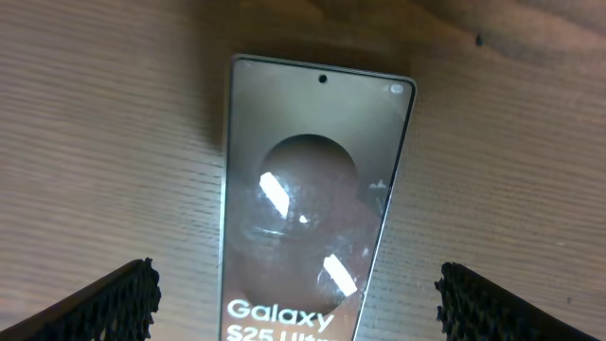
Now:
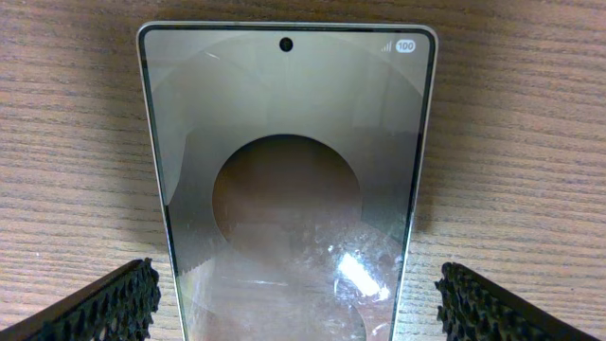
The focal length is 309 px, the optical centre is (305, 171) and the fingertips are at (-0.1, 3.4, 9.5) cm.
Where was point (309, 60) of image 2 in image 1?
[336, 90]
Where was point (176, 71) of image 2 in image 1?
[252, 86]
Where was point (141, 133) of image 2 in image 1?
[217, 122]
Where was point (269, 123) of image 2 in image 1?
[305, 126]
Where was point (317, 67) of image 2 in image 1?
[340, 96]
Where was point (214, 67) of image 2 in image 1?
[276, 87]
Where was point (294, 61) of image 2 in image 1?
[326, 89]
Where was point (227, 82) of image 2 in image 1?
[283, 97]
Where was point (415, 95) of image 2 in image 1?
[399, 120]
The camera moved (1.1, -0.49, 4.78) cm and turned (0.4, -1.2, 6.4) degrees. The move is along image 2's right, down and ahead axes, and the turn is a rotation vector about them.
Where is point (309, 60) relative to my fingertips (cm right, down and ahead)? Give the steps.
Match in image 1: (336, 90)
Lens distortion: small
Without the rotation = (336, 90) rotated by (-0.4, 1.2, -6.4) degrees = (333, 89)
Shift in y = 89 - 60 = 29 px
Pixels from centre = 89 - 171 = -82 px
Depth = (focal length * move down - pixels from centre * move ahead) / shift = (309 * (-0.49) - (-82) * 4.78) / 29 = (-151.41 - (-391.96)) / 29 = 240.55 / 29 = 8.3 cm
Right of the camera = (x - centre x) * depth / focal length = (309 - 305) * 8.3 / 309 = 0.1 cm
Down from the camera = (y - centre y) * depth / focal length = (60 - 171) * 8.3 / 309 = -3.0 cm
From the fingertips = (right, down, depth) - fingertips = (0.1, -3.0, 8.3) - (-0.1, 3.4, 9.5) = (0.2, -6.4, -1.2) cm
If I closed now, would that point be between the fingertips? no
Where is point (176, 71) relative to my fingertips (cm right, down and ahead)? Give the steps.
Match in image 1: (252, 86)
Lens distortion: small
Without the rotation = (252, 86) rotated by (-0.4, 1.2, -6.4) degrees = (250, 95)
Shift in x = 250 - 176 = 74 px
Pixels from centre = 250 - 305 = -55 px
Depth = (focal length * move right - pixels from centre * move ahead) / shift = (309 * 1.1 - (-55) * 4.78) / 74 = (339.9 - (-262.9)) / 74 = 602.8 / 74 = 8.1 cm
Right of the camera = (x - centre x) * depth / focal length = (176 - 305) * 8.1 / 309 = -3.4 cm
Down from the camera = (y - centre y) * depth / focal length = (71 - 171) * 8.1 / 309 = -2.6 cm
From the fingertips = (right, down, depth) - fingertips = (-3.4, -2.6, 8.1) - (-0.1, 3.4, 9.5) = (-3.3, -6.0, -1.4) cm
If I closed now, would that point be between the fingertips? no
